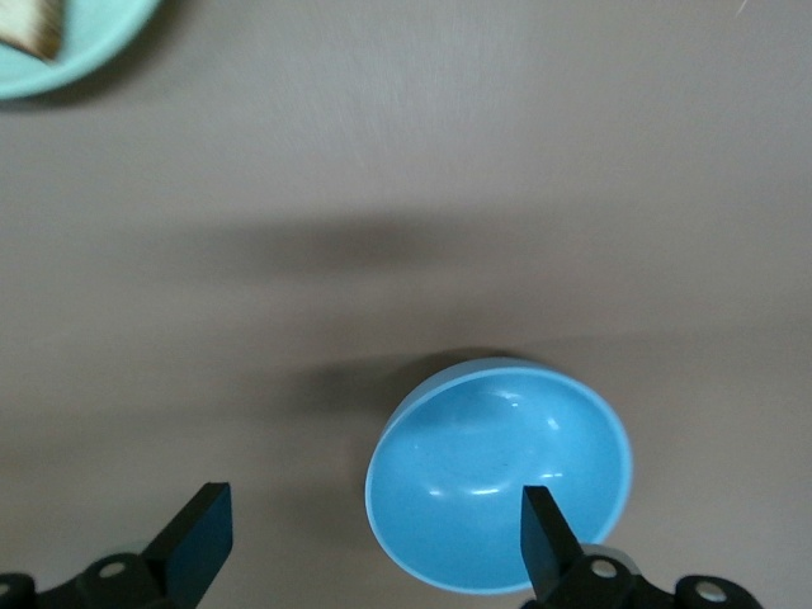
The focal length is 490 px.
The Euclidean distance from the gripper fingertips to the blue bowl at (495,425) is 0.13 m.
